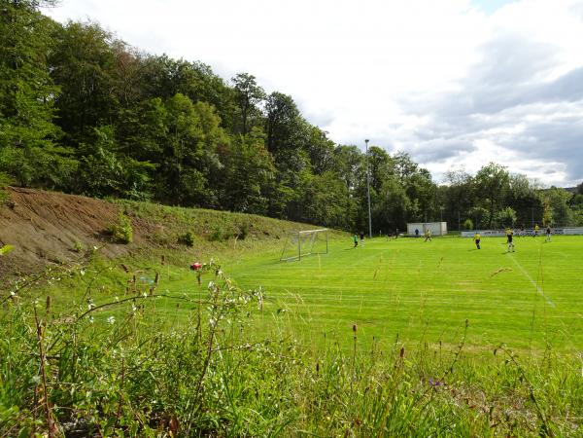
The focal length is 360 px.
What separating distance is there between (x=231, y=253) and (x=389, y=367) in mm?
22453

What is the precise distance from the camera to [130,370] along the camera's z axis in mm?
2422

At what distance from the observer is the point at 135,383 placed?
2.57 metres

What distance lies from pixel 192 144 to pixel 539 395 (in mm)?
40662

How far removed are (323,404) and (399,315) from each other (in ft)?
23.5

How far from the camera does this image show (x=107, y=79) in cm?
3616

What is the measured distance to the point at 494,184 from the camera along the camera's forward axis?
6825cm

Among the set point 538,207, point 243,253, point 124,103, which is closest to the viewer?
point 243,253

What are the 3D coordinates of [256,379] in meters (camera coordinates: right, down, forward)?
(-0.29, 1.29, 2.94)

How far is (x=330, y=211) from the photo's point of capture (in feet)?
192

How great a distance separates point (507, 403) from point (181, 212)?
25.4 meters

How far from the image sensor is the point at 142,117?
118 ft

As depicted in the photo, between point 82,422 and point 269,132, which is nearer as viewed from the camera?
point 82,422

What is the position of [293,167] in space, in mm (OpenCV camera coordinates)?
(394, -8265, 58969)

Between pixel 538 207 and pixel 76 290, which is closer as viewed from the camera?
pixel 76 290

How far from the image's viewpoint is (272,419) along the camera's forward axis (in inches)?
94.0

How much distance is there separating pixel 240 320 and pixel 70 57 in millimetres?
39418

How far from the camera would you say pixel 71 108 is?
34.5 metres

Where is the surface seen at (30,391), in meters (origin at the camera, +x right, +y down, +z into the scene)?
(-1.64, 1.08, 2.29)

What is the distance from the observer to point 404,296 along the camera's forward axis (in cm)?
1225

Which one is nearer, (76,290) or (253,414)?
(253,414)

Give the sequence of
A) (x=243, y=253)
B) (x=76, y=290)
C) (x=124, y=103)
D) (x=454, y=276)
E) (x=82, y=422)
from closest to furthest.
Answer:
(x=82, y=422), (x=76, y=290), (x=454, y=276), (x=243, y=253), (x=124, y=103)

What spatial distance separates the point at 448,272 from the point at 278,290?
9.13m
